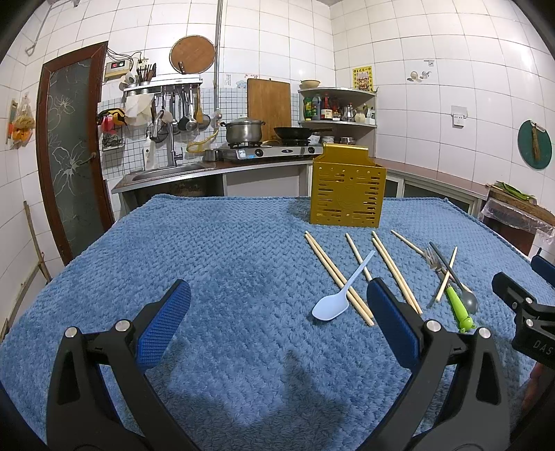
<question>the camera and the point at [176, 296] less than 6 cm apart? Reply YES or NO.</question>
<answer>NO.</answer>
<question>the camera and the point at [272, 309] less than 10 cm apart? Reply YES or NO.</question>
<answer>NO.</answer>
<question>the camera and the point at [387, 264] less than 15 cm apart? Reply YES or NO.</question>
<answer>NO.</answer>
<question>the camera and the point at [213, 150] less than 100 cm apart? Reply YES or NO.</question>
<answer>NO.</answer>
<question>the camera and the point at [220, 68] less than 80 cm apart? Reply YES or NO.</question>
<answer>NO.</answer>
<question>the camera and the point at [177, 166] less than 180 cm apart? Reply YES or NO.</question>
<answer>YES.</answer>
